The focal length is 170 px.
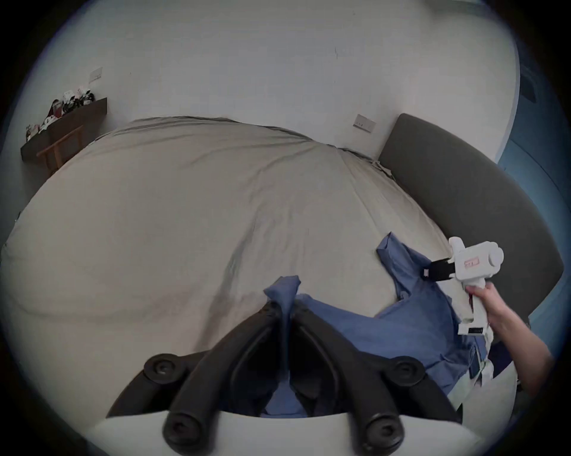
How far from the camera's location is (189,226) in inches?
11.10

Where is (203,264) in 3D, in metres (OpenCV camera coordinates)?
(-0.129, 0.056, 0.241)

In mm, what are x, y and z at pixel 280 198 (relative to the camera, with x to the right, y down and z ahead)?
(-12, -77, 423)

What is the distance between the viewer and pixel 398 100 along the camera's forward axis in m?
0.84

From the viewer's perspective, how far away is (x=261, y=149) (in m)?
0.64

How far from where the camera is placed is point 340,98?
87.0 centimetres

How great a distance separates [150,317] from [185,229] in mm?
168

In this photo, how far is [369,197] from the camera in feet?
2.00

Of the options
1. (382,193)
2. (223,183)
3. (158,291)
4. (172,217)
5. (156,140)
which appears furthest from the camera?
(382,193)

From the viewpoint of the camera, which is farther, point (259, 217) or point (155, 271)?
point (259, 217)

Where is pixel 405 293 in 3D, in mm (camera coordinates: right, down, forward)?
(267, 146, 298)

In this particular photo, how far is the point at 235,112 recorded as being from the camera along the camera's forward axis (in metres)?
0.89

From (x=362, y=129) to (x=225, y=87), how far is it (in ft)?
3.24

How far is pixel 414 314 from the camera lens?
249 mm

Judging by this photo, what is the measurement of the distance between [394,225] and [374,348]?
450 mm

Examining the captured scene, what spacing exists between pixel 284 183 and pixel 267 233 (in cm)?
21.1

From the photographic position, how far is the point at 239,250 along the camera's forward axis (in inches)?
11.07

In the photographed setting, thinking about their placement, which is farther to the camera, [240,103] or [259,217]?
[240,103]

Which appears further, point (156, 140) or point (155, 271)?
point (156, 140)

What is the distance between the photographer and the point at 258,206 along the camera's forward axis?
1.229 ft

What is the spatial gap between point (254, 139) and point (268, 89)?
452mm

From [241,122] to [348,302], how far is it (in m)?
1.14

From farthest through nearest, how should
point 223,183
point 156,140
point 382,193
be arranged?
point 382,193 > point 156,140 > point 223,183
